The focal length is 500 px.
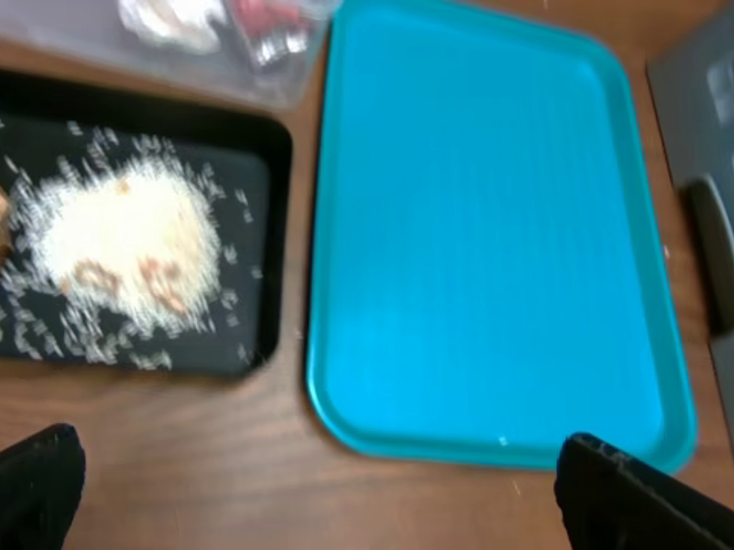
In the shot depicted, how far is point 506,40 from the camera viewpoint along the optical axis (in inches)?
19.83

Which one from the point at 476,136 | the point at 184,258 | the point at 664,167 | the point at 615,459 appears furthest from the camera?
the point at 664,167

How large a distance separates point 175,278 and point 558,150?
1.179ft

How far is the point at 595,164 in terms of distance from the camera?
482 mm

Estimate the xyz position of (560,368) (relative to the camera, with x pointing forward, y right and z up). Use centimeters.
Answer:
(39.2, 14.7, -7.2)

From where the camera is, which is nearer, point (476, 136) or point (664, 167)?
point (476, 136)

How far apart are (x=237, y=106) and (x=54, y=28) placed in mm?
143

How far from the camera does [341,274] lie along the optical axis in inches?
14.23

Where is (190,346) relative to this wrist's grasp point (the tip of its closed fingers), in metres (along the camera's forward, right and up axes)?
(0.215, -0.104, -0.012)

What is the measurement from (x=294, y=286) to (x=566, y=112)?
32.8 centimetres

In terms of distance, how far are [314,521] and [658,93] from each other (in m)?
0.541

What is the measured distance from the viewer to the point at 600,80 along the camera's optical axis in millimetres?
525

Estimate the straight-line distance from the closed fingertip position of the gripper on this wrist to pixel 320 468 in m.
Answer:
0.236

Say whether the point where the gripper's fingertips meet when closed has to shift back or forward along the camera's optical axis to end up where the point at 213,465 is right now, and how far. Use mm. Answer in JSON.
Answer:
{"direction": "forward", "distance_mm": 198}

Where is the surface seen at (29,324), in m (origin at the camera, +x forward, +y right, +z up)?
(0.282, -0.204, -0.030)

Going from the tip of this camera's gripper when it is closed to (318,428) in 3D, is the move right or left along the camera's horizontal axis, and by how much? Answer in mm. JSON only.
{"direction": "left", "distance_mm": 22}

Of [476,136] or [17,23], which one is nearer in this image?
[17,23]

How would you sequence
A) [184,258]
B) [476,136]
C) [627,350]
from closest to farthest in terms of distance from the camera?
[184,258], [627,350], [476,136]

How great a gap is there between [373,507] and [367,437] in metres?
0.043

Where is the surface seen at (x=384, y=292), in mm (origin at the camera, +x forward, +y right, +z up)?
(368, 12, -13)

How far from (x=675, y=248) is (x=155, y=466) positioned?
1.554ft

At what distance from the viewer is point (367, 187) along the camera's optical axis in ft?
1.294

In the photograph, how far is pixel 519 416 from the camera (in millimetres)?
368

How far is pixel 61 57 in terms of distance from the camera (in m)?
0.351

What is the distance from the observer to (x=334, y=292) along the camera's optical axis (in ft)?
1.164

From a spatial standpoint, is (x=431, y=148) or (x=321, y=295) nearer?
(x=321, y=295)

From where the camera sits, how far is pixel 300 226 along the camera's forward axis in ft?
1.200
